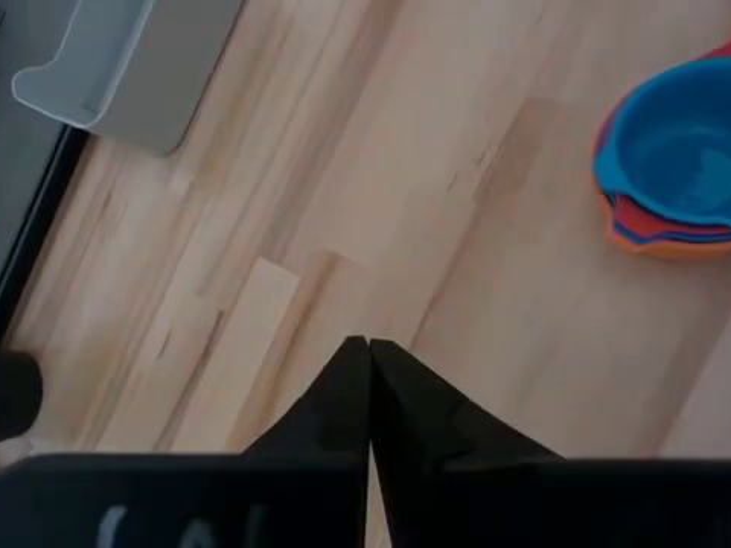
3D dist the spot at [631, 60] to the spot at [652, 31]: 19 mm.
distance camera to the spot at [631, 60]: 293 mm.
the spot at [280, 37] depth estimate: 395 mm.
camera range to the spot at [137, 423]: 386 mm.
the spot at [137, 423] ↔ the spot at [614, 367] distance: 345 mm.
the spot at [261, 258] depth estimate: 367 mm.
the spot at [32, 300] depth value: 464 mm.
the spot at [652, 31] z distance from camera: 292 mm.
